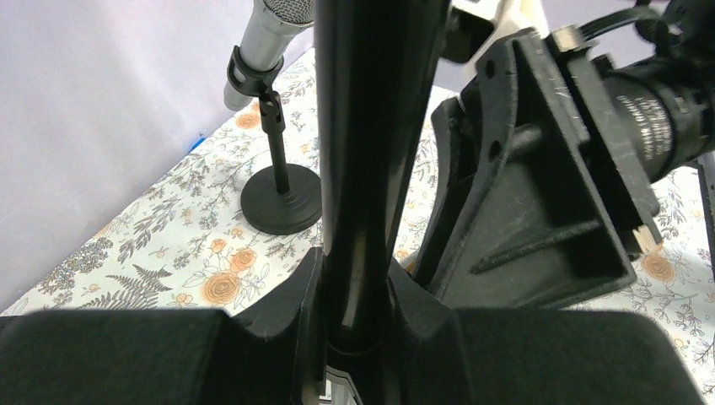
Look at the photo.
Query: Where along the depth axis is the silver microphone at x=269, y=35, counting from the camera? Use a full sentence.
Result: In this image, the depth of the silver microphone at x=269, y=35 is roughly 26.5 centimeters.
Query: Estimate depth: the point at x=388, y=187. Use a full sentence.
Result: The camera is separated from the point at x=388, y=187 by 7.5 centimeters.
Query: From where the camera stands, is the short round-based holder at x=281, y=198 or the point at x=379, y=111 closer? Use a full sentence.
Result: Between the short round-based holder at x=281, y=198 and the point at x=379, y=111, the lens is nearest to the point at x=379, y=111.
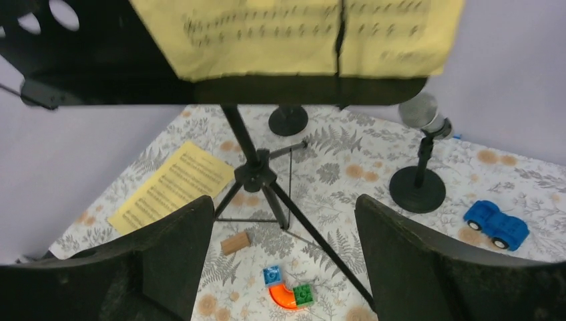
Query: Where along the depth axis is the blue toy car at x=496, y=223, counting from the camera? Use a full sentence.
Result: In this image, the depth of the blue toy car at x=496, y=223 is roughly 52.1 centimeters.
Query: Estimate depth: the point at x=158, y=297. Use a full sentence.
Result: The camera is separated from the point at x=158, y=297 by 8.5 centimeters.
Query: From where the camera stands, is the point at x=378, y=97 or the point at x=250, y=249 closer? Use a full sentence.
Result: Between the point at x=378, y=97 and the point at x=250, y=249, the lens is nearest to the point at x=378, y=97.
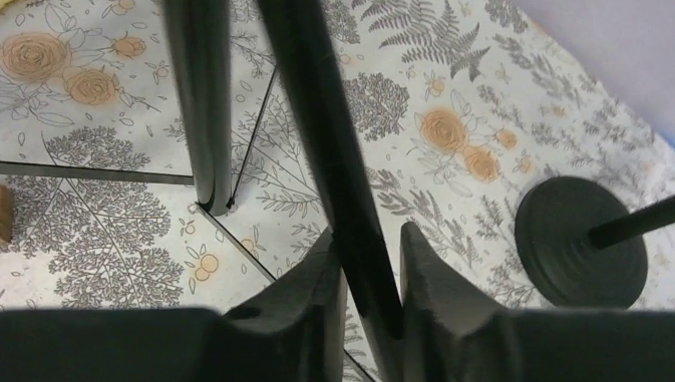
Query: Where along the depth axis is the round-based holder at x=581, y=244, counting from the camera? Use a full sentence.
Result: In this image, the depth of the round-based holder at x=581, y=244 is roughly 31.0 centimeters.
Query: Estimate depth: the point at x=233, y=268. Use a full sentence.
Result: The camera is separated from the point at x=233, y=268 by 27.3 centimeters.
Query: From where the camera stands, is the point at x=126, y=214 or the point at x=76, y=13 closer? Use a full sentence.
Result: Between the point at x=126, y=214 and the point at x=76, y=13, the lens is nearest to the point at x=126, y=214.
